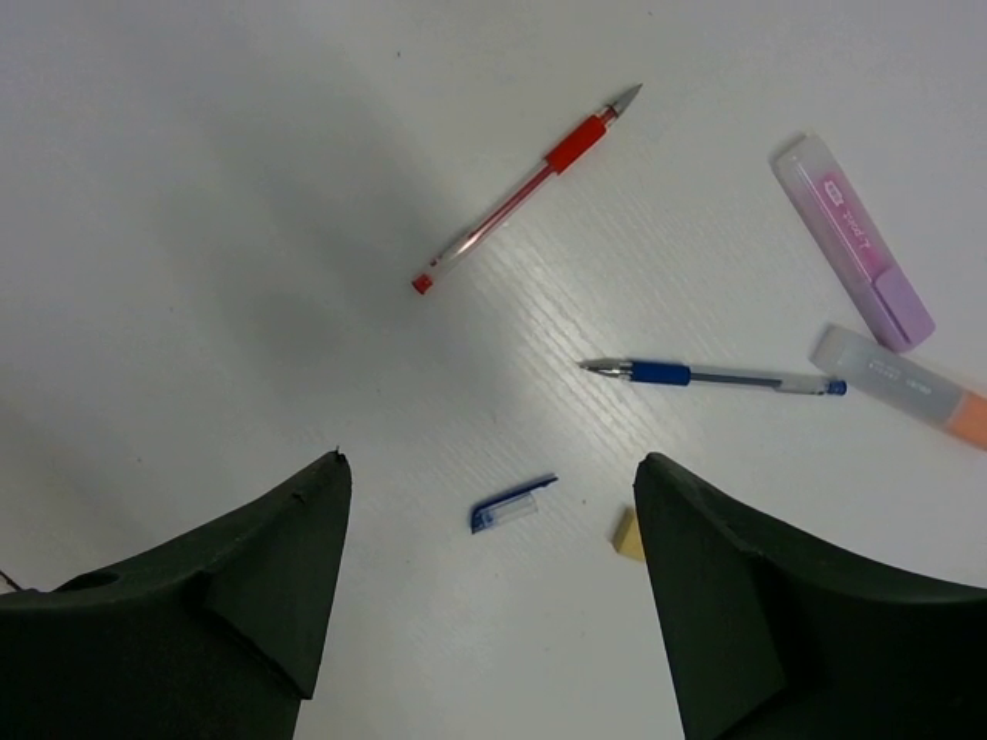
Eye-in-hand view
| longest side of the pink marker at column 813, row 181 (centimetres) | 11.4 |
